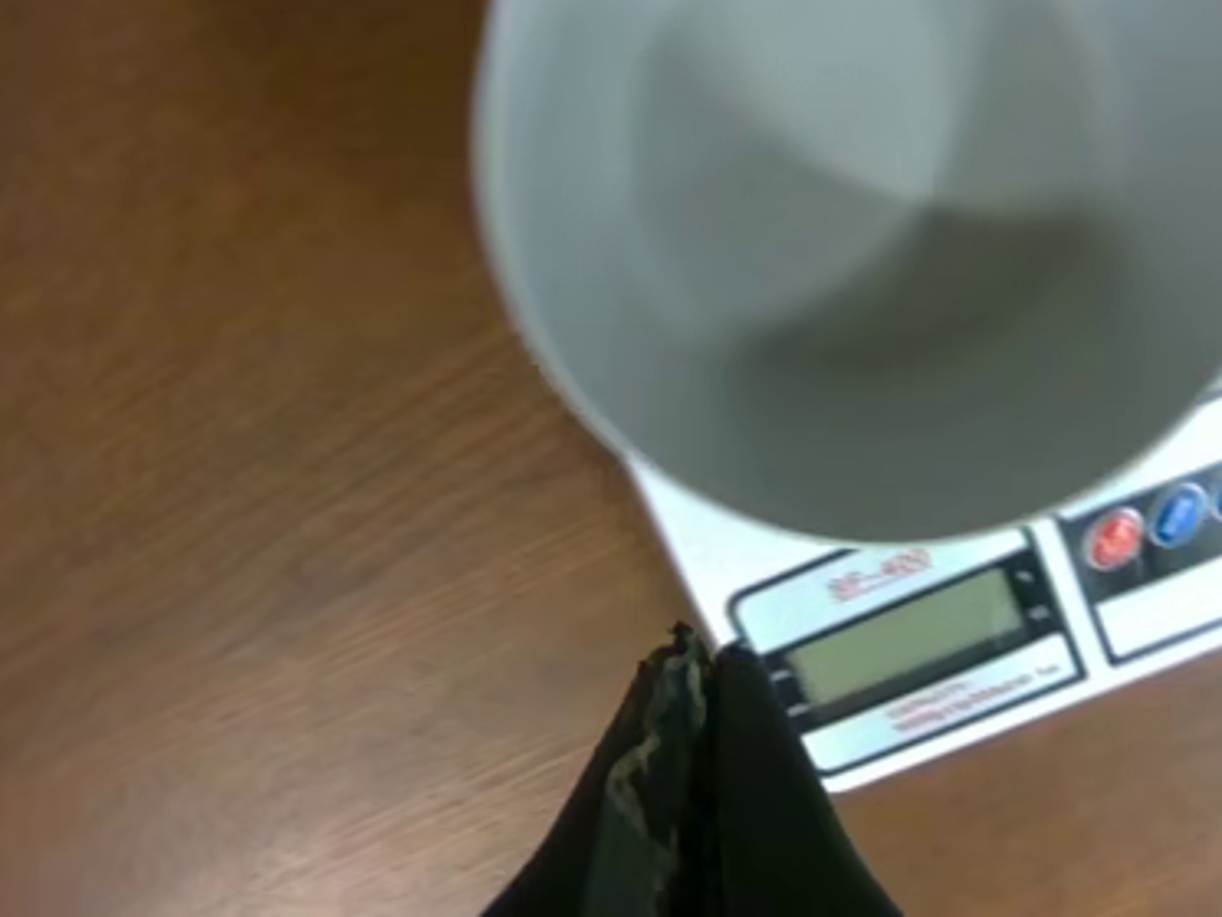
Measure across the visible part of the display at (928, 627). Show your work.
True size ~ 5.1 cm
Edges: (801, 677), (1012, 596)
Size in the image = sqrt((1012 - 801)**2 + (677 - 596)**2) = 226 px
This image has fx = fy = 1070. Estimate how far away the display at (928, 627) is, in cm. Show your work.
Distance from the camera = focal length * true size / size in the image = 1070 * 5.1 / 226 = 24.1 cm
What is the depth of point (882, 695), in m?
0.245
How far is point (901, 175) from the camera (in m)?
0.198
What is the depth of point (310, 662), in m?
0.264
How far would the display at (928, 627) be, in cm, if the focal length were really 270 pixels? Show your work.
Distance from the camera = focal length * true size / size in the image = 270 * 5.1 / 226 = 6.1 cm
